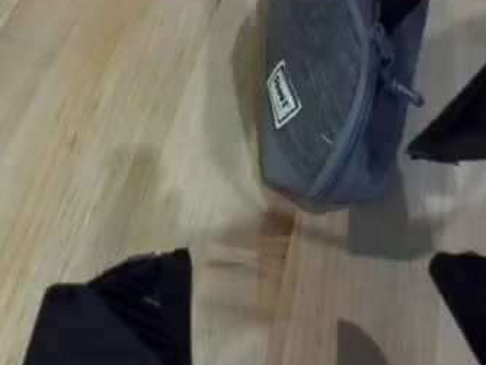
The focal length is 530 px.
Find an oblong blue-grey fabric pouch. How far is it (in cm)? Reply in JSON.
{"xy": [338, 95], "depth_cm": 28.3}
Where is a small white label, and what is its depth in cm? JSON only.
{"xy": [283, 99], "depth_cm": 31.4}
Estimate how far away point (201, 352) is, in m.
0.281
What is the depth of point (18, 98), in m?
0.344
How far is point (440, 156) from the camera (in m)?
0.254
